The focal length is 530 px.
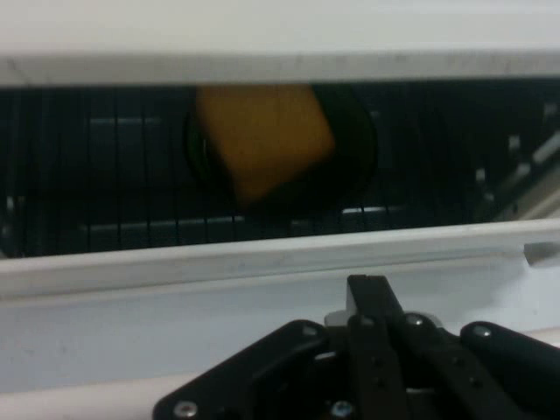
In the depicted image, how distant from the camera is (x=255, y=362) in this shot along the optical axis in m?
0.119

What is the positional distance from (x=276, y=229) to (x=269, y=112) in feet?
0.367

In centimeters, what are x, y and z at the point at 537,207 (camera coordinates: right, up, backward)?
(19.0, 0.1, -39.6)

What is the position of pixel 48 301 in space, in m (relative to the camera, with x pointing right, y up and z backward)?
(-0.193, -0.077, -0.444)

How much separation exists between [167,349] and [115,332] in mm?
46

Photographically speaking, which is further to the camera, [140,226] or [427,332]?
[140,226]

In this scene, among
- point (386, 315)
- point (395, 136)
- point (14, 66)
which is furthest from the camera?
point (395, 136)

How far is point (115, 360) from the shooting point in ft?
1.433

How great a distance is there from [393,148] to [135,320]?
0.943 feet

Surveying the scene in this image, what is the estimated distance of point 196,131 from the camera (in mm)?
423

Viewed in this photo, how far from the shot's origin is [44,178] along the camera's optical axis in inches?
17.30

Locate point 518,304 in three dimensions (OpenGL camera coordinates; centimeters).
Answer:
(22.9, -9.1, -51.4)

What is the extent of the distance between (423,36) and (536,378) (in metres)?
0.141

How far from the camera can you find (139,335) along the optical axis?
1.468ft

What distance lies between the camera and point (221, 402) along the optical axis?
105mm

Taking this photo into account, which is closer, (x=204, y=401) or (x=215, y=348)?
(x=204, y=401)

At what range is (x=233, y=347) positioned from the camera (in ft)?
1.493

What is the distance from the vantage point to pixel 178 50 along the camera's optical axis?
194mm

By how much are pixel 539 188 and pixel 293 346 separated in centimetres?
32.3

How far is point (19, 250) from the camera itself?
1.302 ft

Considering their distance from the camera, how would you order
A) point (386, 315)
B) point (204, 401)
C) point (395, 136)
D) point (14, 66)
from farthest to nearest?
1. point (395, 136)
2. point (14, 66)
3. point (386, 315)
4. point (204, 401)

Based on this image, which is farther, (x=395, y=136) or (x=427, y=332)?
(x=395, y=136)

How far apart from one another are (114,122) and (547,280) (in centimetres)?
44.6
